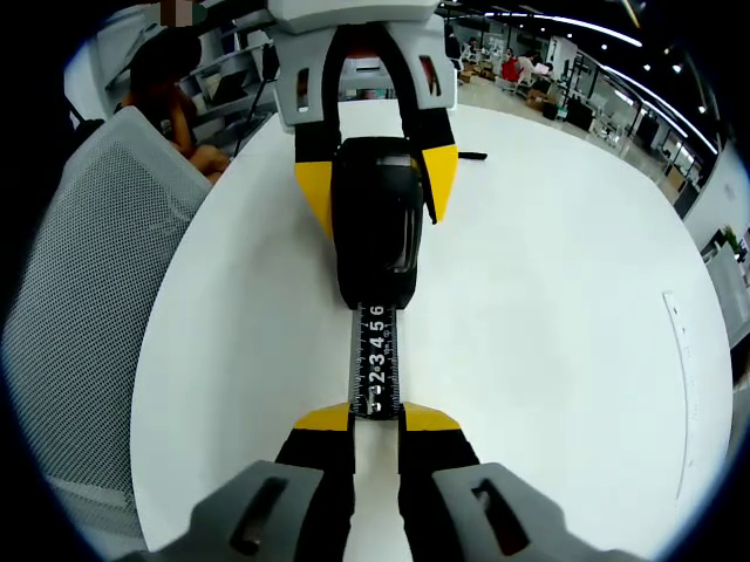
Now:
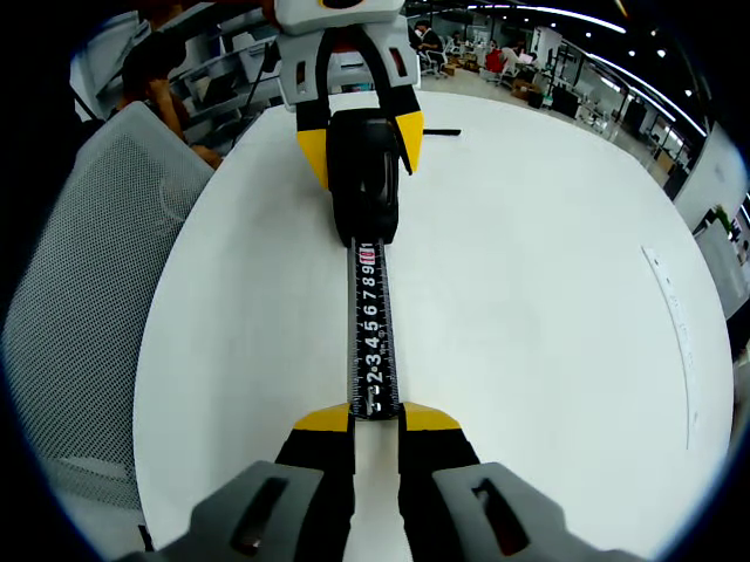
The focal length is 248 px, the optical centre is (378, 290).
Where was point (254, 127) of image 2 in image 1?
[258, 136]
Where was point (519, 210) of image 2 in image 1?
[542, 252]
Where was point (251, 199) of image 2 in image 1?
[249, 225]
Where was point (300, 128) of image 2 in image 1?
[299, 158]
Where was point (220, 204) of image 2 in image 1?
[217, 227]
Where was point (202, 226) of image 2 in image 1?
[197, 252]
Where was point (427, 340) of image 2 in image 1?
hidden
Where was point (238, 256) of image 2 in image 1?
[233, 296]
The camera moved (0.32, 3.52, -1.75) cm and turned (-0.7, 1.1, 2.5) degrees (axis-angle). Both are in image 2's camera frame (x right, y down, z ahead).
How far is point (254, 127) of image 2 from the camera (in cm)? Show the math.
Same point in image 1: (258, 136)
Lens distortion: too large to triangulate
Estimated depth: about 33.4 cm
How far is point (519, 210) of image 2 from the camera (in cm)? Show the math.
Same point in image 1: (542, 252)
Lens distortion: too large to triangulate
Estimated depth: about 20.1 cm
